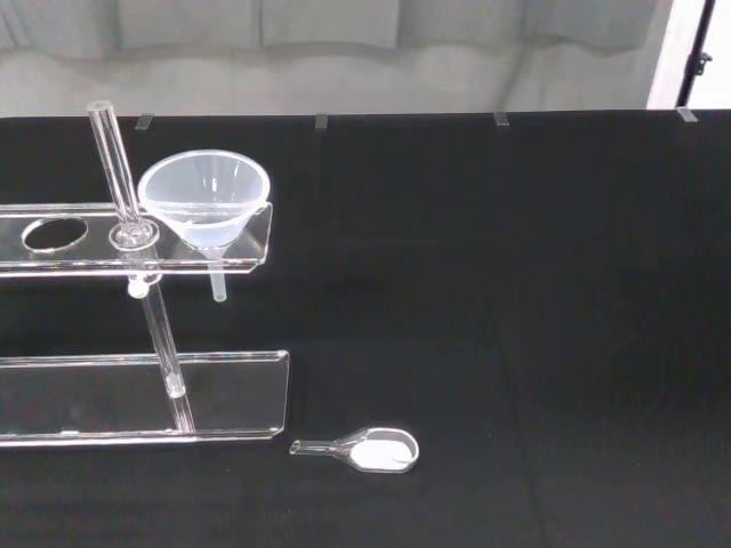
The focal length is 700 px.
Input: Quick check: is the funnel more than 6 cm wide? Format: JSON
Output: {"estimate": true}
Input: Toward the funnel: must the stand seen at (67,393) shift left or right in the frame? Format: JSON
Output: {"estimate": "right"}
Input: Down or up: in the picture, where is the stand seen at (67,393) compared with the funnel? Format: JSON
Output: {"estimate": "down"}
